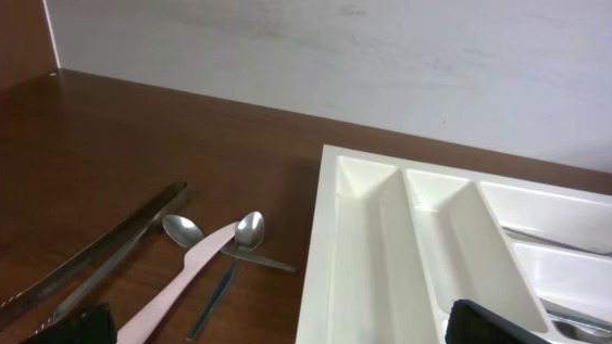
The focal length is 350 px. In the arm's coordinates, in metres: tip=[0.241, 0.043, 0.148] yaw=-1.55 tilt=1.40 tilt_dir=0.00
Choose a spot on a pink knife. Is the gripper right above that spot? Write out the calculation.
Pink knife: pixel (134, 332)
Going straight down, the gripper lands: below the picture
Offset right in the picture ≈ -0.088 m
Offset up in the picture ≈ 0.089 m
Picture right, in the arm's axes = (cos(yaw), sin(yaw)) = (cos(-1.55), sin(-1.55)) = (0.021, -1.000)
Picture up, in the arm's axes = (-sin(yaw), cos(yaw)) = (1.000, 0.021)
Move = offset right * picture right + offset up * picture up = -0.088 * (0.021, -1.000) + 0.089 * (1.000, 0.021) = (0.087, 0.090) m
Target = tip + move = (0.241, 0.043) + (0.087, 0.090) = (0.328, 0.133) m
Distance to move = sqrt(0.087^2 + 0.090^2) = 0.125 m
Lined up (within 0.02 m)? 0.125 >= 0.02, so no
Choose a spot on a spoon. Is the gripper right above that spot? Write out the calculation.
Spoon: pixel (250, 228)
Going straight down, the gripper lands: below the picture
Offset right in the picture ≈ -0.014 m
Offset up in the picture ≈ 0.192 m
Picture right, in the arm's axes = (cos(yaw), sin(yaw)) = (cos(-1.55), sin(-1.55)) = (0.021, -1.000)
Picture up, in the arm's axes = (-sin(yaw), cos(yaw)) = (1.000, 0.021)
Move = offset right * picture right + offset up * picture up = -0.014 * (0.021, -1.000) + 0.192 * (1.000, 0.021) = (0.192, 0.018) m
Target = tip + move = (0.241, 0.043) + (0.192, 0.018) = (0.433, 0.061) m
Distance to move = sqrt(0.192^2 + 0.018^2) = 0.193 m
Lined up (within 0.02 m)? 0.193 >= 0.02, so no
